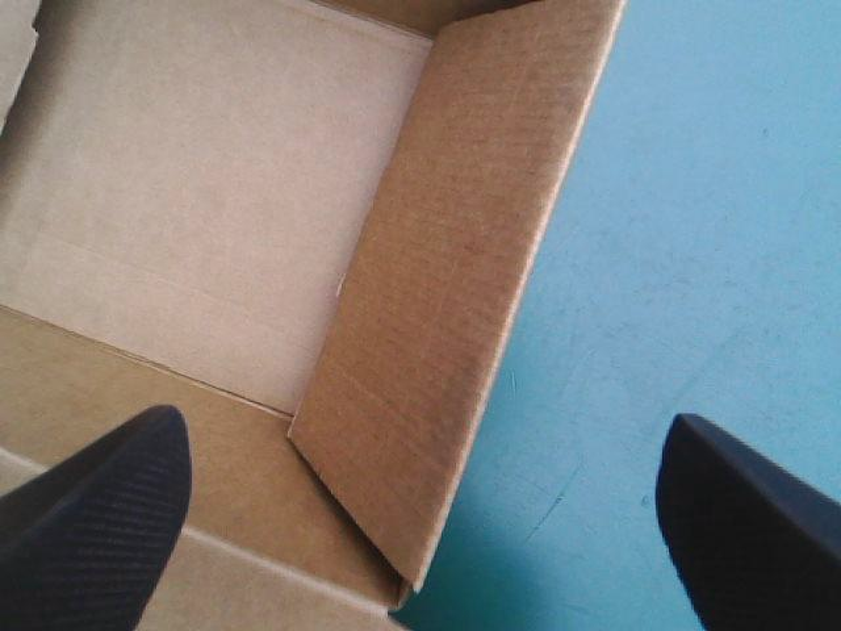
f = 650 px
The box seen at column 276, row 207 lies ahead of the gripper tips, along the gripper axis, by 7.2in.
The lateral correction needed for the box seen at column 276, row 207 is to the left.
